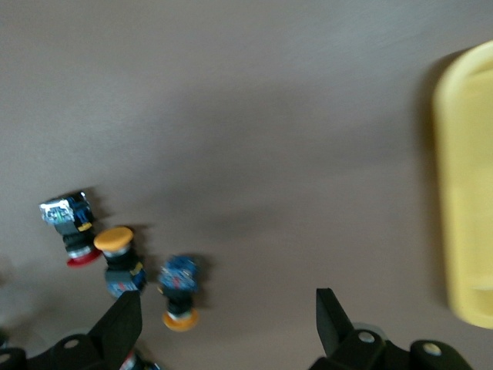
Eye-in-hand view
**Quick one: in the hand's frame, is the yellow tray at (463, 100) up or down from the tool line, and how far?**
Up 4.7 inches.

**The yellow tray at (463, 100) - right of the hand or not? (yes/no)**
Yes

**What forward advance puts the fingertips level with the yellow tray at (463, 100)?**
Approx. 3.7 inches.

